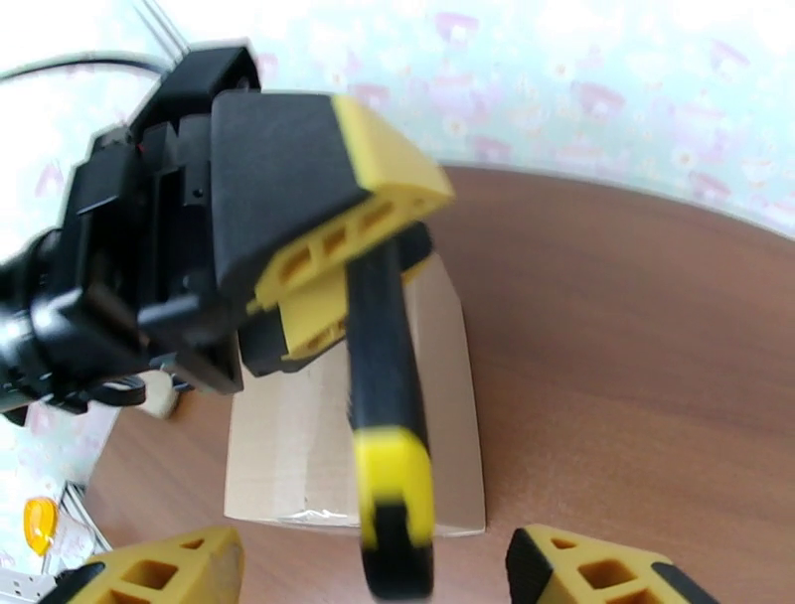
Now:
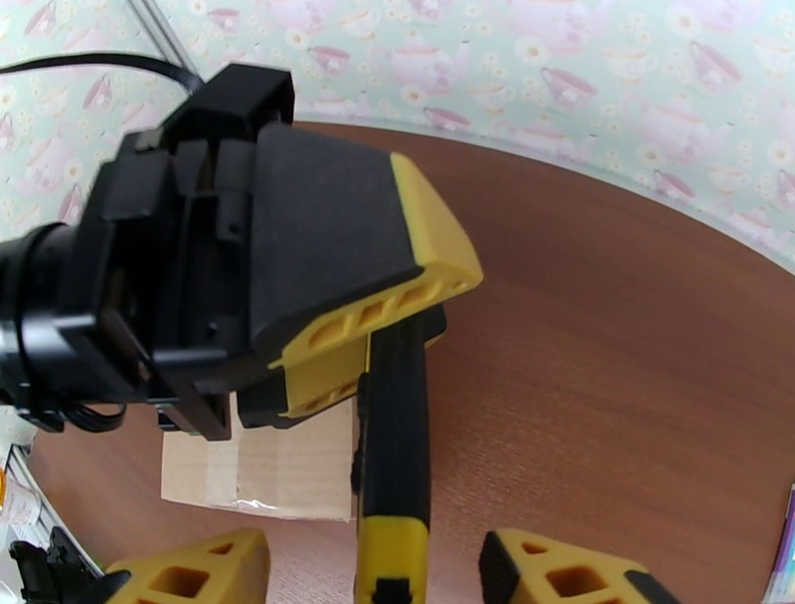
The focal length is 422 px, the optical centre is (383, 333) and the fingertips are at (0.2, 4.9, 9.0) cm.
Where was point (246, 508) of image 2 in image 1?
[315, 518]
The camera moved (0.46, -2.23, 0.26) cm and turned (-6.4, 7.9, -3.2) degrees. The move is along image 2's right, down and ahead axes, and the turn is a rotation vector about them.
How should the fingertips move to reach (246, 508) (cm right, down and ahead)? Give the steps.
Same point in image 1: (315, 518)
Lens distortion: too large to triangulate
Depth ≈ 20.6 cm
Right of the camera ≈ -7.5 cm
Down from the camera ≈ 9.5 cm
From the fingertips = (right, down, depth) - fingertips = (-7.5, 9.5, 20.6) - (0.2, 4.9, 9.0) = (-7.7, 4.6, 11.6) cm
Would the fingertips close on that exact spot? no
